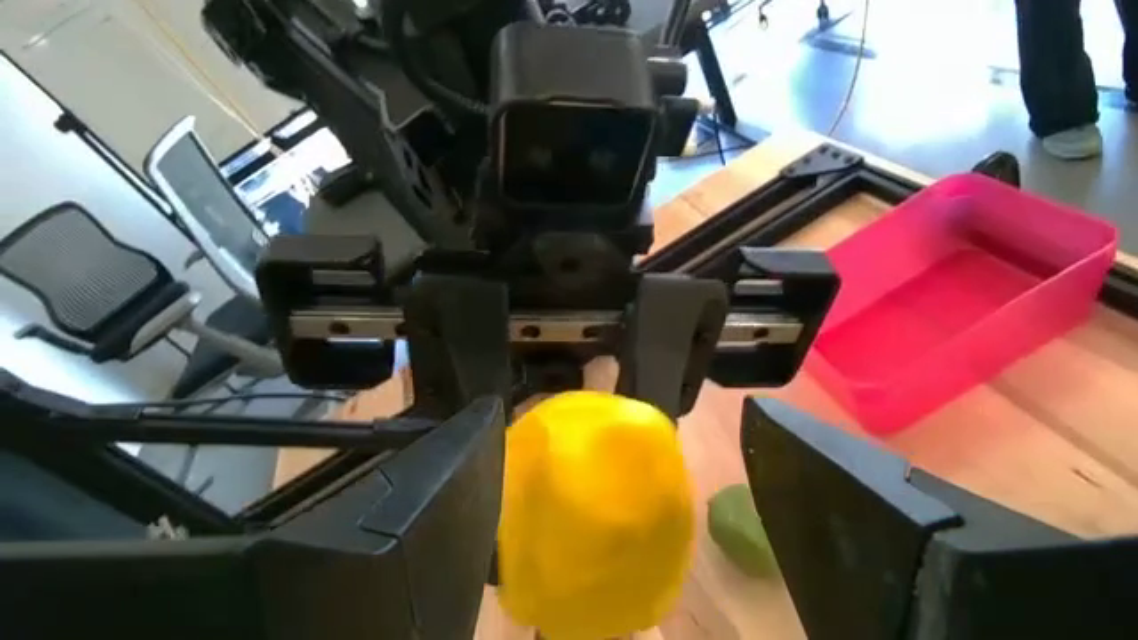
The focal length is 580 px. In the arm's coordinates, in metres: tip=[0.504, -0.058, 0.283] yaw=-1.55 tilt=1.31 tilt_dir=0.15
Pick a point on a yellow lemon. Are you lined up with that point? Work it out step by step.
Yellow lemon: at (598, 516)
Going straight down, the gripper lands at: (641, 428)
Error right in the image: about -0.012 m
Error up in the image: about -0.013 m
Image right, in the arm's axes = (cos(yaw), sin(yaw)) = (cos(-1.55), sin(-1.55)) = (0.021, -1.000)
Image up, in the arm's axes = (-sin(yaw), cos(yaw)) = (1.000, 0.021)
Move = error right * image right + error up * image up = -0.012 * (0.021, -1.000) + (-0.013) * (1.000, 0.021) = (-0.013, 0.012) m
Target = tip + move = (0.504, -0.058) + (-0.013, 0.012) = (0.491, -0.046) m
Length of the move = sqrt((-0.013)^2 + 0.012^2) = 0.018 m
Lined up (within 0.02 m)? 0.018 < 0.02, so yes
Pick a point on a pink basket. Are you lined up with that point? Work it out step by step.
Pink basket: at (973, 272)
Going straight down, the gripper lands at: (641, 428)
Error right in the image: about 0.193 m
Error up in the image: about 0.299 m
Image right, in the arm's axes = (cos(yaw), sin(yaw)) = (cos(-1.55), sin(-1.55)) = (0.021, -1.000)
Image up, in the arm's axes = (-sin(yaw), cos(yaw)) = (1.000, 0.021)
Move = error right * image right + error up * image up = 0.193 * (0.021, -1.000) + 0.299 * (1.000, 0.021) = (0.303, -0.187) m
Target = tip + move = (0.504, -0.058) + (0.303, -0.187) = (0.807, -0.245) m
Length of the move = sqrt(0.303^2 + (-0.187)^2) = 0.356 m
Lined up (within 0.02 m)? 0.356 >= 0.02, so no
